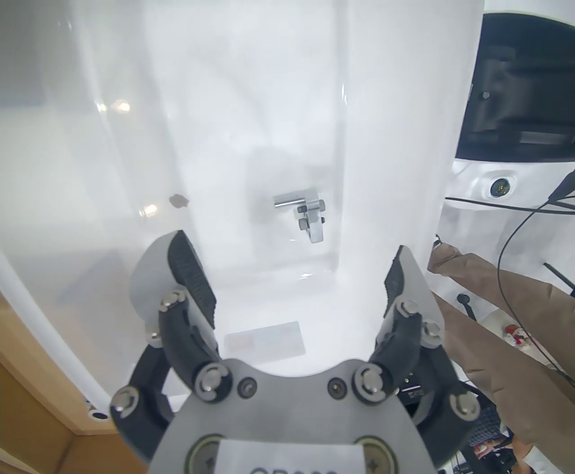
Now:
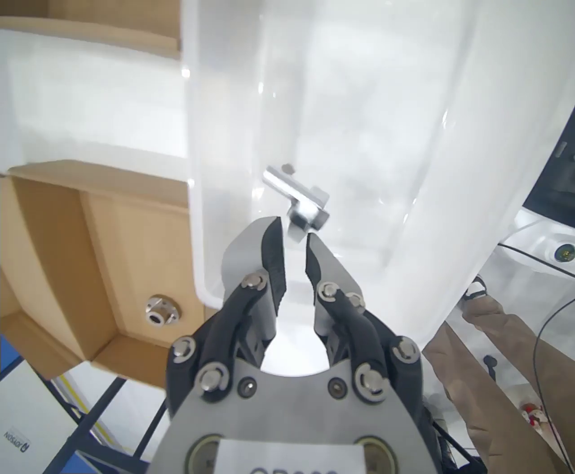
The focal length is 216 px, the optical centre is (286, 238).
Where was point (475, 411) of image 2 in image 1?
[467, 355]
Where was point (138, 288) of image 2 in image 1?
[65, 388]
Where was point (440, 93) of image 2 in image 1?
[328, 62]
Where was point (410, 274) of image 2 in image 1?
[363, 271]
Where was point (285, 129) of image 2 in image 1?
[156, 153]
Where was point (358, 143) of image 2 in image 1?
[253, 148]
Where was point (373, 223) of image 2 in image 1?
[305, 232]
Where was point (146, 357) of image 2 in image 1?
[111, 455]
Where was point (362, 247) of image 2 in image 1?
[302, 260]
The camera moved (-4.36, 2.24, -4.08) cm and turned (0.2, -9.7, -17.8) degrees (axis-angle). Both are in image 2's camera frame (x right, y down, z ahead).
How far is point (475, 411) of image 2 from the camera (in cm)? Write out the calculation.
Same point in image 1: (467, 355)
Lens distortion: too large to triangulate
Depth by eye ≈ 59.9 cm
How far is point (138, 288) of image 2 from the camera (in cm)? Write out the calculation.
Same point in image 1: (65, 388)
Lens distortion: too large to triangulate
Depth by eye ≈ 32.3 cm
